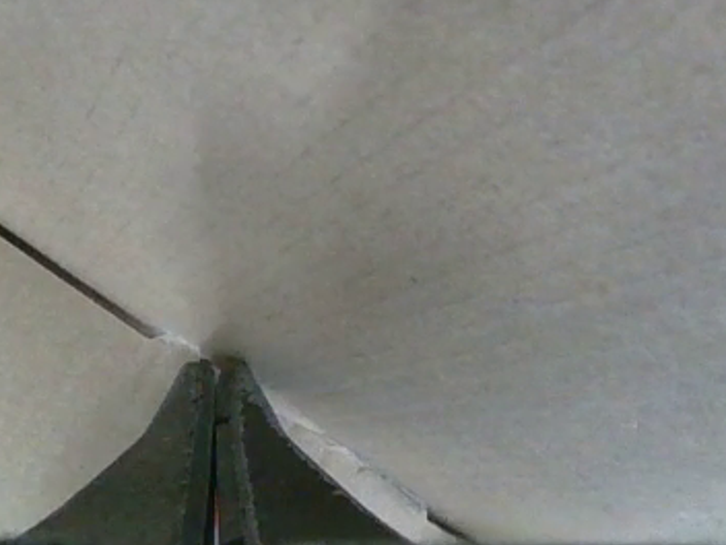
**Say how far pixel (x=116, y=133) is from pixel (x=496, y=240). Use centimetres.**
about 4.3 cm

**Which one is more in the foreground, pixel (x=597, y=469) or pixel (x=116, y=133)?**
pixel (x=116, y=133)

**At what distance from the camera does pixel (x=236, y=440) appear, in centimetres?**
about 10.5 cm

